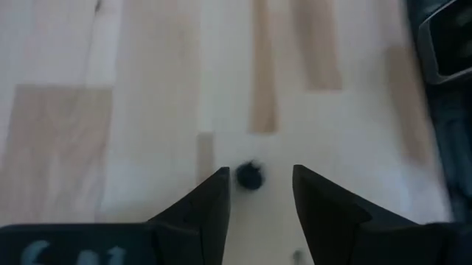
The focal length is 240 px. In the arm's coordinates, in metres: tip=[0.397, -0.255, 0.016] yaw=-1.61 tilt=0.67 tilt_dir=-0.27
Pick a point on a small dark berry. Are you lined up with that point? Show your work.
Small dark berry: pixel (250, 177)
Where the gripper would land if lowered vertically: (253, 180)
Gap right in the image ≈ -0.002 m
Gap up in the image ≈ 0.002 m
Image right, in the arm's axes = (cos(yaw), sin(yaw)) = (cos(-1.61), sin(-1.61)) = (-0.039, -0.999)
Image up, in the arm's axes = (-sin(yaw), cos(yaw)) = (0.999, -0.039)
Move = gap right × image right + gap up × image up = -0.002 × (-0.039, -0.999) + 0.002 × (0.999, -0.039) = (0.002, 0.002) m
New position = tip + move = (0.397, -0.255) + (0.002, 0.002) = (0.399, -0.253) m
Distance to move = √(0.002² + 0.002²) = 0.003 m
Lined up (within 0.02 m)? 0.003 < 0.02, so yes
